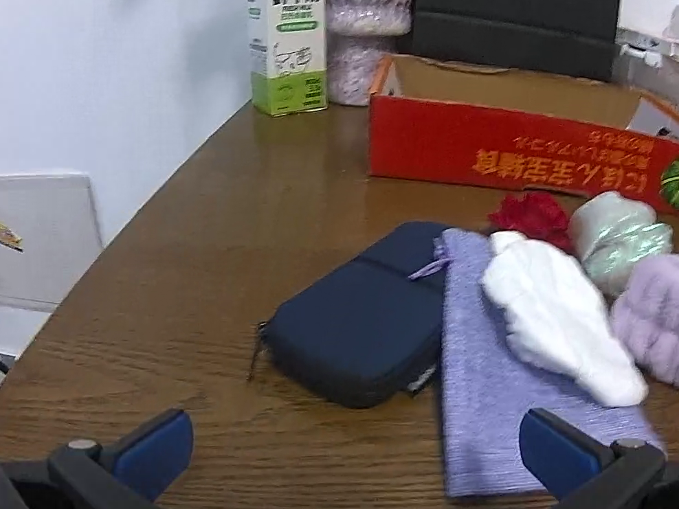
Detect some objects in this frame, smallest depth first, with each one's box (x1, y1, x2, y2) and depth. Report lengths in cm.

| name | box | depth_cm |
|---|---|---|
| purple towel | [438, 229, 660, 497] | 21.0 |
| white cloth | [481, 231, 647, 407] | 22.4 |
| pale green scrunchie | [569, 192, 672, 297] | 27.7 |
| red scrunchie | [489, 191, 574, 254] | 31.3 |

